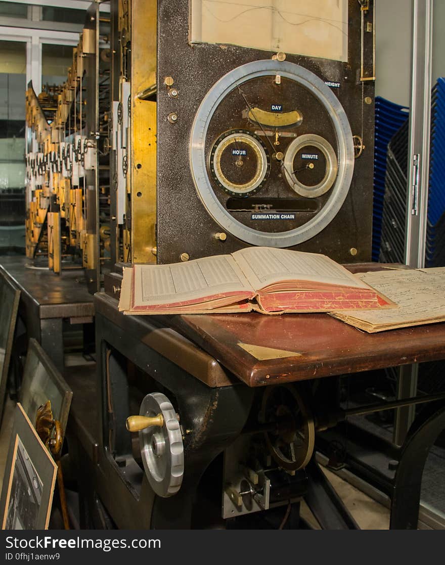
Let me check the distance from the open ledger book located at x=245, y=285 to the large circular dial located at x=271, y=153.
~0.4 m

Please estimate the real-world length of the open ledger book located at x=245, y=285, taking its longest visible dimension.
~0.4 m

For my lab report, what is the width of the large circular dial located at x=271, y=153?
~0.4 m

